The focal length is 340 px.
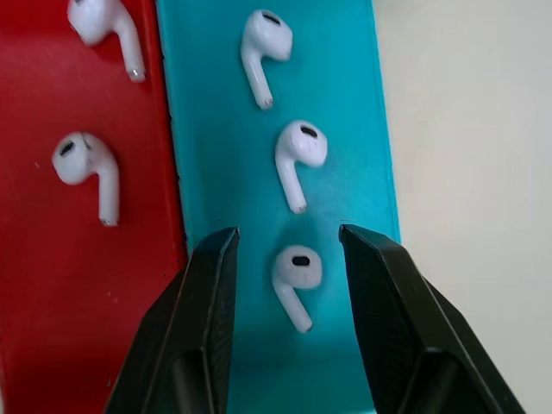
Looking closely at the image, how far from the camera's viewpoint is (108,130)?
0.402ft

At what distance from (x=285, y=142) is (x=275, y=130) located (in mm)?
11

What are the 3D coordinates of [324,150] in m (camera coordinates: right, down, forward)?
(0.019, -0.020, 0.120)

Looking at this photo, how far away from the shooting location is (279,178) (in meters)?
0.128

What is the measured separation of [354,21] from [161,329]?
131mm

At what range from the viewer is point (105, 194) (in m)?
0.115

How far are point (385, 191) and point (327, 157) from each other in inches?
1.07

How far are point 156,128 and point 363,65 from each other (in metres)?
0.083

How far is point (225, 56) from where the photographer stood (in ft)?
0.412

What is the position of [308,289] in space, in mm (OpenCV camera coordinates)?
(13, 30, 125)

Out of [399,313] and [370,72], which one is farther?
[370,72]

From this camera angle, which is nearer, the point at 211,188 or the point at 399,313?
the point at 399,313

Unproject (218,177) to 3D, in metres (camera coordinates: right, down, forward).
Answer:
(-0.019, -0.011, 0.124)

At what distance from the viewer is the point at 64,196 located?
0.120 metres

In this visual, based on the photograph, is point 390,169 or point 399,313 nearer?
point 399,313

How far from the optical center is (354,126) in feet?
0.435

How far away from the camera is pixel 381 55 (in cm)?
13.9

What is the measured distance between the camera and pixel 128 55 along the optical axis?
0.119m

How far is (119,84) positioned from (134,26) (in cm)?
2.1

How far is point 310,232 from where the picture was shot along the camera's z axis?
12.8cm
